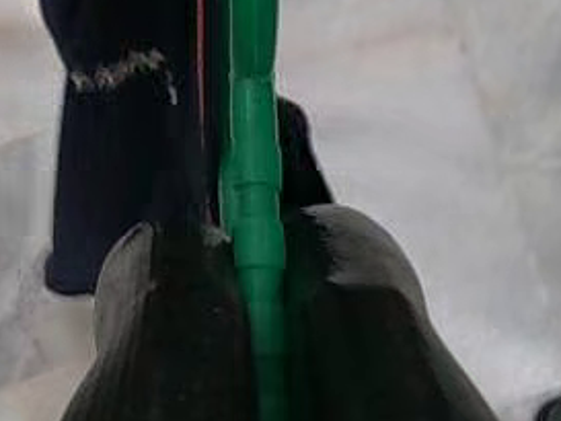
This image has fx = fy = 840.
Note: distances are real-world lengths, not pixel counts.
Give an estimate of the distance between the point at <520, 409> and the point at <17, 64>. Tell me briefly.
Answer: Close to 59.9 cm.
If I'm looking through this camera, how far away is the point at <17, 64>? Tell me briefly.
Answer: Around 85.5 cm.
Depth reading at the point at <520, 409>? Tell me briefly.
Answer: Approximately 75.5 cm.
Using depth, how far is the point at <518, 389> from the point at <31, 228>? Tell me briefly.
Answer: roughly 48.1 cm
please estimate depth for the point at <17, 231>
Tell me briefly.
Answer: 80.3 cm from the camera.
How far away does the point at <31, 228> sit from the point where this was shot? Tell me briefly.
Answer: Roughly 80.4 cm from the viewpoint.
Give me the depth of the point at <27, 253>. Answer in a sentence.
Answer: That's 79.7 cm.
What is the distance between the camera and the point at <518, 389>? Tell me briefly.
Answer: 76.2 cm or so.
